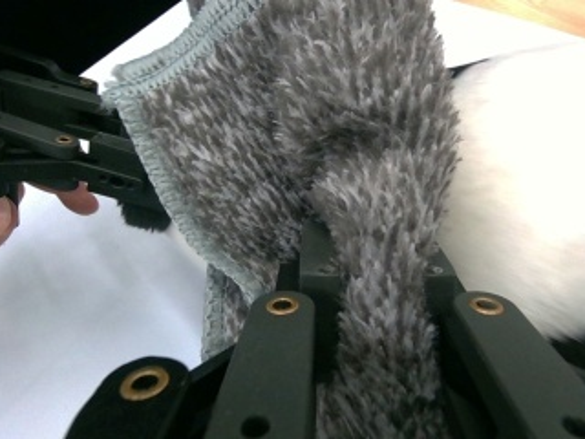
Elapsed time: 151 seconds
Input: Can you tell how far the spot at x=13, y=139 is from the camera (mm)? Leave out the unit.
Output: 146
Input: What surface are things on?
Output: A plain white surface.
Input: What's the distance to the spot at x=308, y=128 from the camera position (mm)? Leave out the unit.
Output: 90
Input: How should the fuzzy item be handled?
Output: Grip it gently and avoid snagging the edging.
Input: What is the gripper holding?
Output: The gripper is holding a fluffy grey fabric item with light blue-grey edging.
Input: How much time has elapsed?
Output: 151 seconds have elapsed.
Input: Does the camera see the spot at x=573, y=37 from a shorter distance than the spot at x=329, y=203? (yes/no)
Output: no
